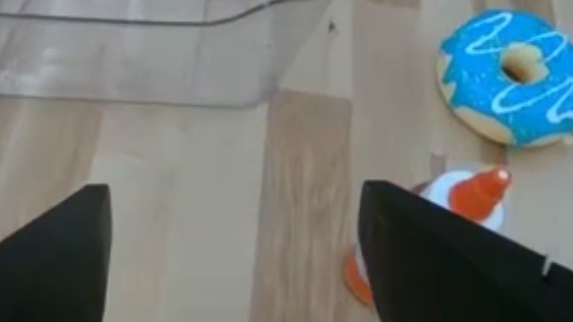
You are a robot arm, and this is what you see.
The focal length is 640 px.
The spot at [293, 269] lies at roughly 32.2 cm from the camera.
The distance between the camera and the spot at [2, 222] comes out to 29.7 cm.
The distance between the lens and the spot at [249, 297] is 31.1 cm.
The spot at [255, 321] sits 30.7 cm from the camera.
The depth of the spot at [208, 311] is 30.4 cm.
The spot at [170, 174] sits 32.8 cm from the camera.
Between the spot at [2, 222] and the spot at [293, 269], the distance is 14.3 cm.
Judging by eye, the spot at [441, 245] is 8.5 cm from the camera.
